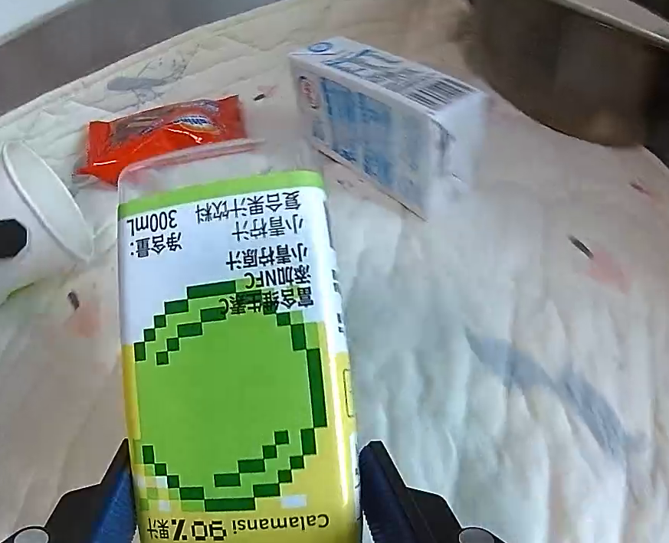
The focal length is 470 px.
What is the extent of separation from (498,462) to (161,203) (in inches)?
5.72

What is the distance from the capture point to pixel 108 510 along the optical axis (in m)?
0.073

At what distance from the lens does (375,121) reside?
0.742 feet

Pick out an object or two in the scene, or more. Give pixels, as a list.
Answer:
- clear bottle [243, 392]

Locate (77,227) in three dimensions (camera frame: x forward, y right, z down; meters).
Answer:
(0.211, -0.127, -0.025)

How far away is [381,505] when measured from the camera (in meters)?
0.088

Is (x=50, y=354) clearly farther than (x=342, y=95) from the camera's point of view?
No

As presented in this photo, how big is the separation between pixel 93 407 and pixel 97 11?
27.9 cm

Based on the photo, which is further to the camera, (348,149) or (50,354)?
(348,149)

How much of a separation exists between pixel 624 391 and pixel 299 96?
22.9 centimetres

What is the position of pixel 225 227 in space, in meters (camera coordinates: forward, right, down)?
(0.099, -0.023, -0.010)

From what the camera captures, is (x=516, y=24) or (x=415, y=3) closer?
(x=516, y=24)

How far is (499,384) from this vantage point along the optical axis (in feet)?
0.592

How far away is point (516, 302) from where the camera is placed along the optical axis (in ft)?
0.676

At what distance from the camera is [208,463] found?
86mm

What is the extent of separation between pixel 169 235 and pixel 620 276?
21.7 centimetres

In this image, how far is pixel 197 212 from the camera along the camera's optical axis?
0.325 feet

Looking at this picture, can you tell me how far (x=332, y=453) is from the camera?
0.087 meters
